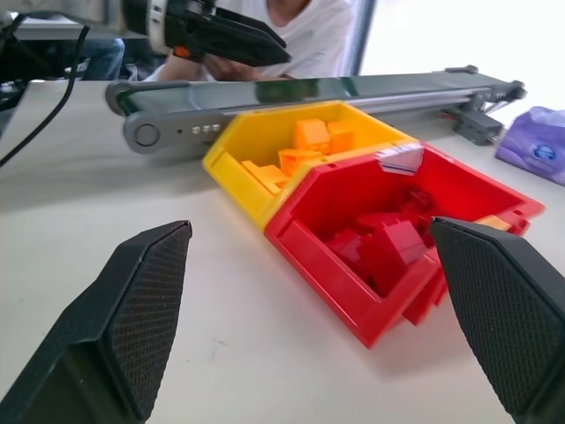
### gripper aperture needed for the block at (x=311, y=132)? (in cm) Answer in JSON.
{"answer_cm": 4}

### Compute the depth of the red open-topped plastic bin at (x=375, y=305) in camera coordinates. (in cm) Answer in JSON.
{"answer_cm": 21}

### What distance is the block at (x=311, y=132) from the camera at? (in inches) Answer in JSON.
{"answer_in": 15}

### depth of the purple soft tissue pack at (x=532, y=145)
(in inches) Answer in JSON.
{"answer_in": 19}

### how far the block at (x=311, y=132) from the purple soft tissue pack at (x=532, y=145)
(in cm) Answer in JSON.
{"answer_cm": 34}

